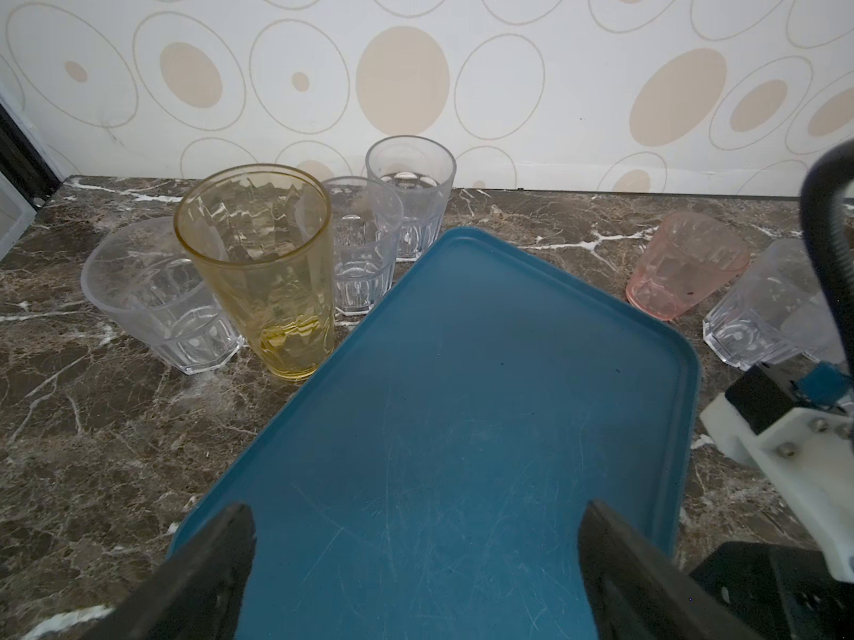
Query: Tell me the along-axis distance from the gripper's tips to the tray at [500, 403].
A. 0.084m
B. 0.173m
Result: B
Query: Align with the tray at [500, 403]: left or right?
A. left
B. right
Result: B
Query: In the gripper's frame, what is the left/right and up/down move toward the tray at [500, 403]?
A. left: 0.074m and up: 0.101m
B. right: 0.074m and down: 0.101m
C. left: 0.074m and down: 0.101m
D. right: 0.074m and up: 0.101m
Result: B
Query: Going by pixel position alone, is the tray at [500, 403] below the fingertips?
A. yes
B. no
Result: B
